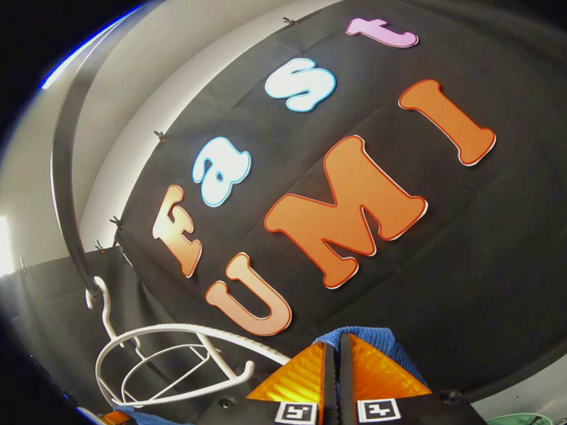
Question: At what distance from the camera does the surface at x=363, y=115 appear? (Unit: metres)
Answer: 0.605 m

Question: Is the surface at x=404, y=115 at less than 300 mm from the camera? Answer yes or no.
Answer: No

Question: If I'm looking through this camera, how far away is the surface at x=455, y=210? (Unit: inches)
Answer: 19.0 in

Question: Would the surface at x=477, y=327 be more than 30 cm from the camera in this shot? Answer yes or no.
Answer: Yes

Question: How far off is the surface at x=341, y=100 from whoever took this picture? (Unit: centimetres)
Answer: 63.6 cm

